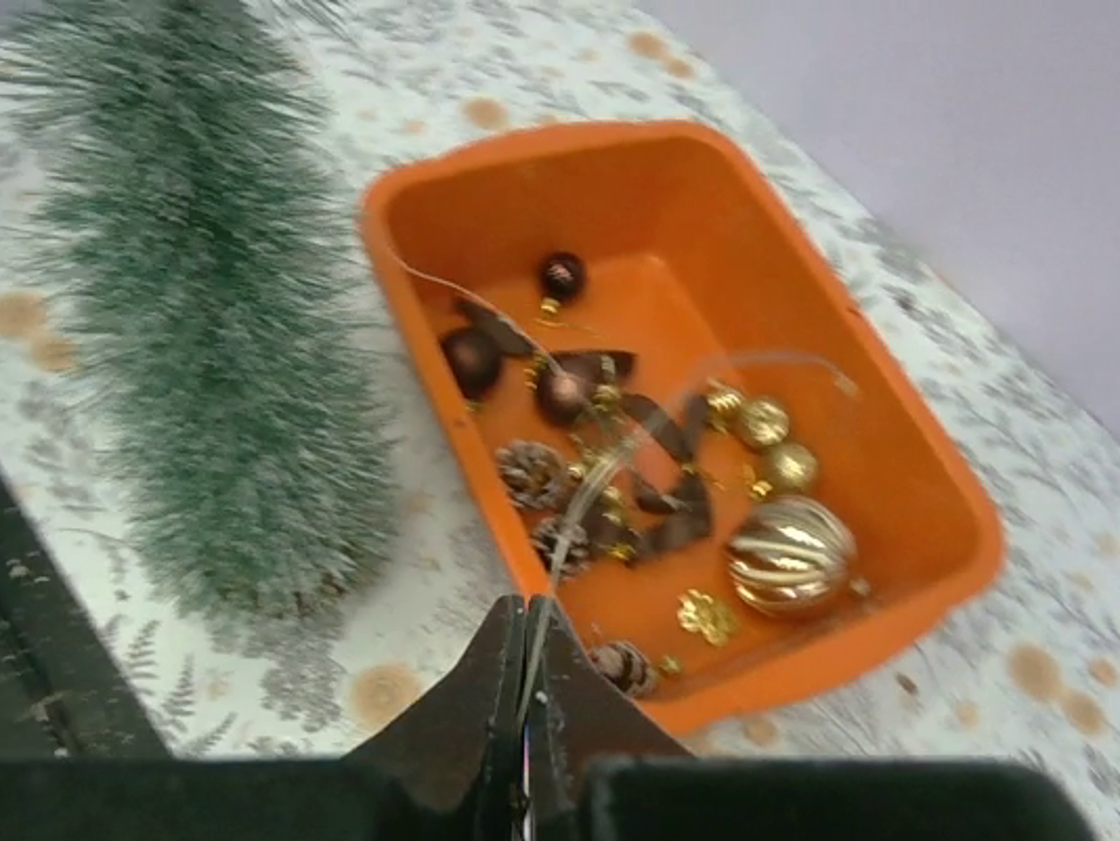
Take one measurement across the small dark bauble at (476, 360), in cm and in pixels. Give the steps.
Physical size ≈ 4.4 cm
Opposite edges: (462, 328), (489, 390)
Size in the image = √((489 - 462)² + (390 - 328)²) = 68 px
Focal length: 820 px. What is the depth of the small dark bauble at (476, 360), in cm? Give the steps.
Distance = focal length × physical size / size in the image = 820 × 4.4 / 68 = 53.1 cm
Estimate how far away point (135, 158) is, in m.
0.250
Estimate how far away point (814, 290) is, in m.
0.535
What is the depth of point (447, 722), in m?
0.088
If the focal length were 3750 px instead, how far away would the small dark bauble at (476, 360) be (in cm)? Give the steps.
Distance = focal length × physical size / size in the image = 3750 × 4.4 / 68 = 242.6 cm
